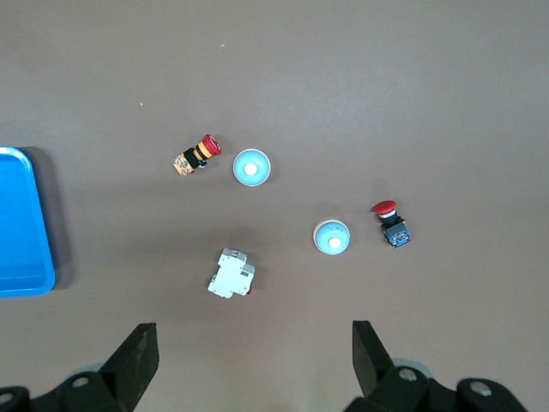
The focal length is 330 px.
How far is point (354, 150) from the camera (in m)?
0.57
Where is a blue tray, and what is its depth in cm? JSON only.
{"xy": [27, 275], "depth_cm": 60.9}
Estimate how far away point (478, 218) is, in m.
0.60
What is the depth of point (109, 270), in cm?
61.5
